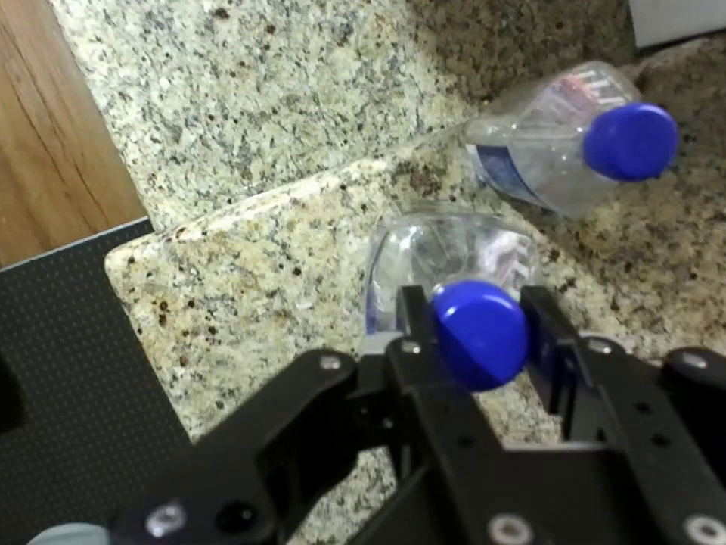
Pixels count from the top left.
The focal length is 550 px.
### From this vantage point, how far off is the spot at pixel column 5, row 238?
It's 130.4 cm away.

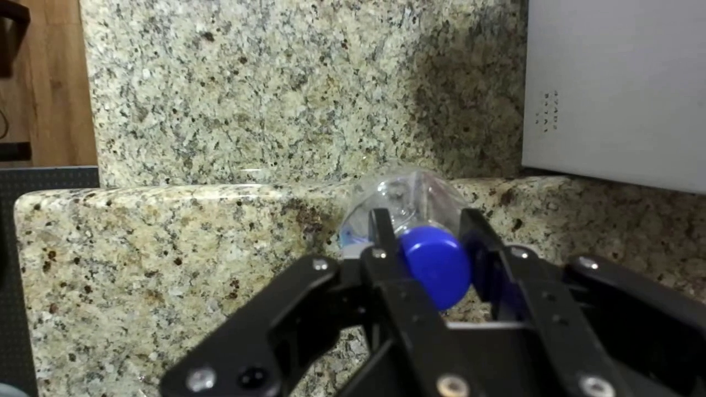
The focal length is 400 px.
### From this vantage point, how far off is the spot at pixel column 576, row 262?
It's 12.4 cm away.

